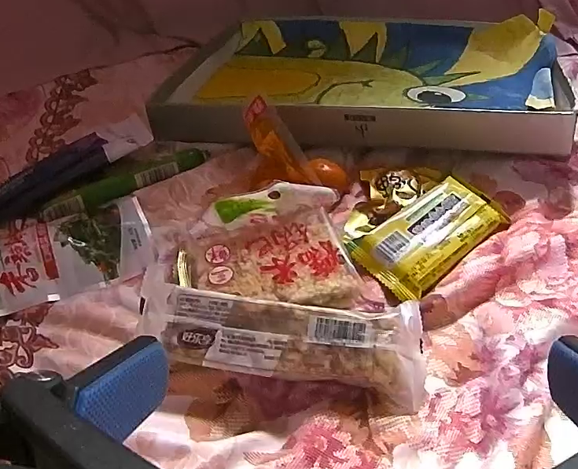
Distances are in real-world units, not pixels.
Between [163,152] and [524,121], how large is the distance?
282 millimetres

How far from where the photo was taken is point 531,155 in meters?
0.438

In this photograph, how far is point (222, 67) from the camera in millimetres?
624

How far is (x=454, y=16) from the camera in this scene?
710mm

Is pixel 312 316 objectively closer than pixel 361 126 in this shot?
Yes

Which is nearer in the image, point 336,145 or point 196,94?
point 336,145

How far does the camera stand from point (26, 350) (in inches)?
11.98

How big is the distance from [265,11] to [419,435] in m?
0.625

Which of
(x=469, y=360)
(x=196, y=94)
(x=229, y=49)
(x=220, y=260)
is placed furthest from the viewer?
(x=229, y=49)

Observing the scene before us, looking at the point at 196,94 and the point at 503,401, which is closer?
the point at 503,401

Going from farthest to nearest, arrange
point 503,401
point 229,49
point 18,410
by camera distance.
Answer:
1. point 229,49
2. point 503,401
3. point 18,410

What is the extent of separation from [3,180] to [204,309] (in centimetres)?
27.7

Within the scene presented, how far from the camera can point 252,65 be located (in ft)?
2.050

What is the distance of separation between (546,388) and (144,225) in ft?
0.920

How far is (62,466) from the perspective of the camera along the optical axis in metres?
0.071

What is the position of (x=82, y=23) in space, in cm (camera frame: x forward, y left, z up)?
(69.4, 27.2, 26.7)

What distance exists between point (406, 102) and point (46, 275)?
1.114 ft

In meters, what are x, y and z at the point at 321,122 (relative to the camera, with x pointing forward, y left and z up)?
(0.448, -0.024, 0.087)

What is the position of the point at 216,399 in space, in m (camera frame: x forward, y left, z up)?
(0.302, 0.039, -0.087)

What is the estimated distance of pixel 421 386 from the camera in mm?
295

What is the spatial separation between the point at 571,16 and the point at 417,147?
0.361m

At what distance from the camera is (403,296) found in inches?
13.70

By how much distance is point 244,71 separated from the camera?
0.610 m
